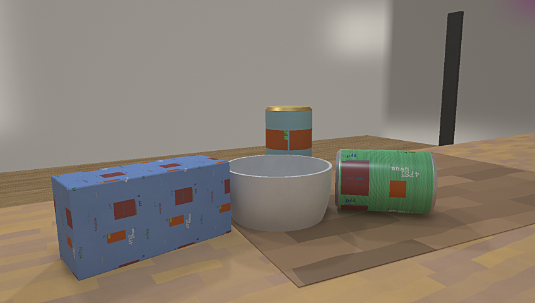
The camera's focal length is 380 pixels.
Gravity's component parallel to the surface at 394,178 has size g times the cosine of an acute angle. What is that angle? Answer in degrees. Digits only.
19

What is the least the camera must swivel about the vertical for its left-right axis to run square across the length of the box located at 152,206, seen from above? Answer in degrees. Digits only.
49

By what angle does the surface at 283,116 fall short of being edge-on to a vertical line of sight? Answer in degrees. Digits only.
0

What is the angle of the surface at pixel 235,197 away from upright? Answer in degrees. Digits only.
6

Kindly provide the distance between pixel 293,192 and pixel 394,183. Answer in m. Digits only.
0.12

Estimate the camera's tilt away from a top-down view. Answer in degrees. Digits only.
80

